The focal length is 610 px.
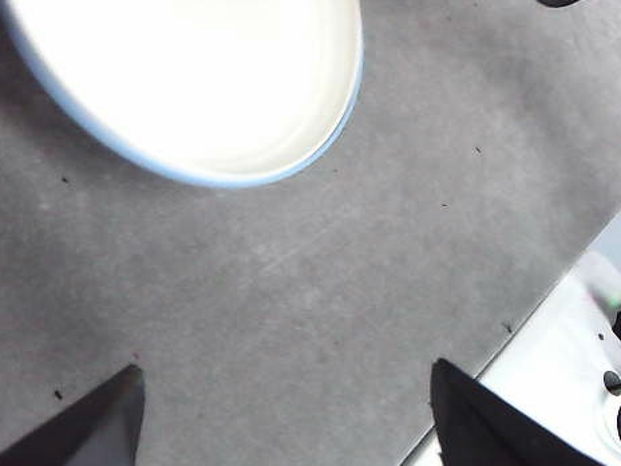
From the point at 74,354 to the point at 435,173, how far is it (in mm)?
312

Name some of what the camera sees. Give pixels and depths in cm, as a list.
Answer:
- desk [254,315]: 36.9 cm
- stacked plates [188,32]: 32.5 cm

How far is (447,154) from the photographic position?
51.4 cm

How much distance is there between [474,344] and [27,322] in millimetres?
298

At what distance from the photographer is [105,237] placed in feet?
1.121

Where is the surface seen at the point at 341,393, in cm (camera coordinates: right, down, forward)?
(1.9, 9.9, 37.6)

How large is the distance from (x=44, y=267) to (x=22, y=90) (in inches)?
4.34

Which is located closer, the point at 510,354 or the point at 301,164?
the point at 301,164

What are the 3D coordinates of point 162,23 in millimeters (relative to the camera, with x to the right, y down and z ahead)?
(-78, -110, 318)

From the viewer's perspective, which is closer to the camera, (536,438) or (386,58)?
(536,438)

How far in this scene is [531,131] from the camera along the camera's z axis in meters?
0.584

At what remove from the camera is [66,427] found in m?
0.093

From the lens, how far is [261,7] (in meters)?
0.350

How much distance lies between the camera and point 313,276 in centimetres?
40.2

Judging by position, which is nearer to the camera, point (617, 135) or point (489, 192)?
point (489, 192)

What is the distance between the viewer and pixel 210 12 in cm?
33.3

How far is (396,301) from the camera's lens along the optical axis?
42.6 centimetres

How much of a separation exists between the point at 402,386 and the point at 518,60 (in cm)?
38.4
